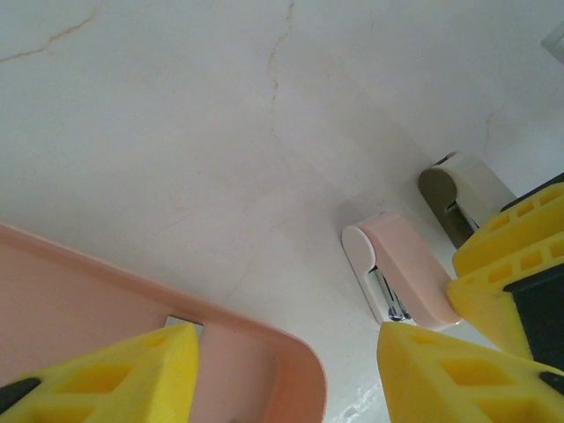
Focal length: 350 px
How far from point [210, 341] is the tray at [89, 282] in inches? roughly 2.4 inches
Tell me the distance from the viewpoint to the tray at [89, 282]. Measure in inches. It's about 6.1 inches away.
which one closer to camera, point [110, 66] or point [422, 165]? That's point [110, 66].
